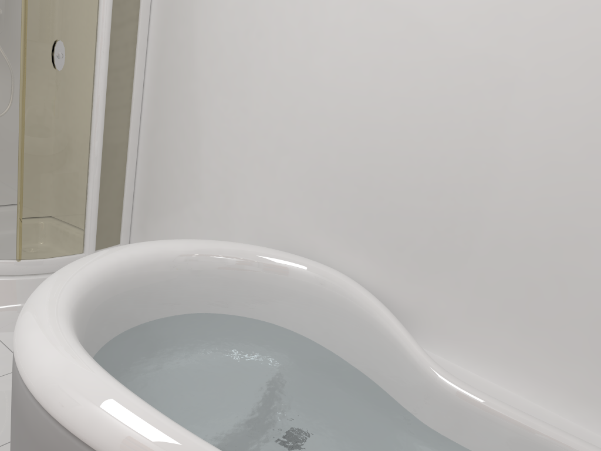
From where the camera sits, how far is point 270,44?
6.00 ft

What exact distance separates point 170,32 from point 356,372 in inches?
60.1

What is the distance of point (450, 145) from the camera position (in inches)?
58.6

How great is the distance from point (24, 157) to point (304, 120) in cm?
108

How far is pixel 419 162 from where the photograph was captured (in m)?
1.55

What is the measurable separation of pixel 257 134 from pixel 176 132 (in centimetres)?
45

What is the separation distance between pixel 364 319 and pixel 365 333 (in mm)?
39

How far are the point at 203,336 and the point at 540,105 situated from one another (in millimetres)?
1130

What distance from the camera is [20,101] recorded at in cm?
190

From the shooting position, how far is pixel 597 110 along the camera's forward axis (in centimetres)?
126

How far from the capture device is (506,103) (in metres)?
1.38

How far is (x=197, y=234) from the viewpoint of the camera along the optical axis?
2187 mm

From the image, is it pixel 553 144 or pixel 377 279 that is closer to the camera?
pixel 553 144

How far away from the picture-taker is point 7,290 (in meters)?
2.09

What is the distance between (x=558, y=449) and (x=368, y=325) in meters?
0.56

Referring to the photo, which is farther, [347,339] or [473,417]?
[347,339]

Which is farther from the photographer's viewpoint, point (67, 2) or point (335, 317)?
point (67, 2)

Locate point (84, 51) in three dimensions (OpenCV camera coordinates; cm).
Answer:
(-82, -66, 198)

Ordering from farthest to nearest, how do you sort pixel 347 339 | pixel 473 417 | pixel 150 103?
pixel 150 103 > pixel 347 339 > pixel 473 417

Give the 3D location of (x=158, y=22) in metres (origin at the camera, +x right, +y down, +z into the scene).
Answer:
(-0.59, -0.84, 2.16)

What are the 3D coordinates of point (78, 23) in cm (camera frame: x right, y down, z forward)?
(-83, -75, 193)

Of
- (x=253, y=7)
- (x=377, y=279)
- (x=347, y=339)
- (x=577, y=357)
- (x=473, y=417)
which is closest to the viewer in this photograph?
(x=473, y=417)

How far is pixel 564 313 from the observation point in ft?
4.48
